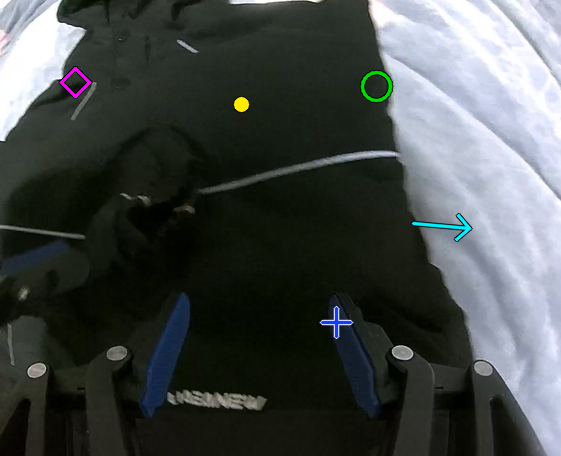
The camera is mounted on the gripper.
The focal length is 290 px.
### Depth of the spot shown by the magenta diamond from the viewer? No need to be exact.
It's about 24 centimetres away.

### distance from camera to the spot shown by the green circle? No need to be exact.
Somewhere near 17 centimetres.

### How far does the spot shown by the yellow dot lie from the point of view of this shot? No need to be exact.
About 18 centimetres.

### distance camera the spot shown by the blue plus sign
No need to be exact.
Roughly 11 centimetres.

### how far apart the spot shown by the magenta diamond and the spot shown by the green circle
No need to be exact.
My estimate is 31 centimetres.

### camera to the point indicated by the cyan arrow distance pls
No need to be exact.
Around 17 centimetres.

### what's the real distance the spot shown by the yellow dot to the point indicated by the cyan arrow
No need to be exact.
It comes to 18 centimetres.

